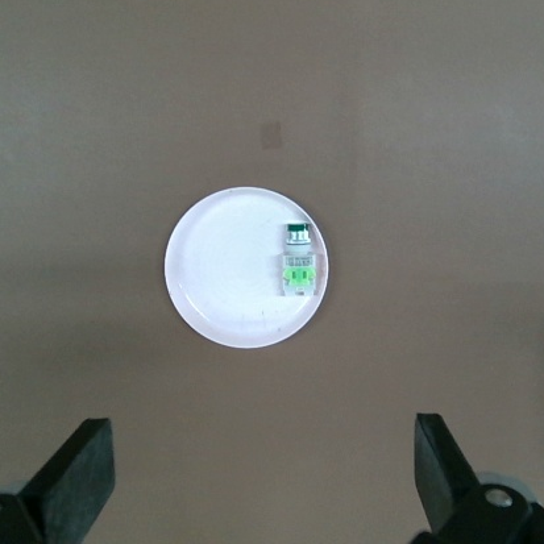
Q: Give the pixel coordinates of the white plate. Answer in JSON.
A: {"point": [219, 287]}
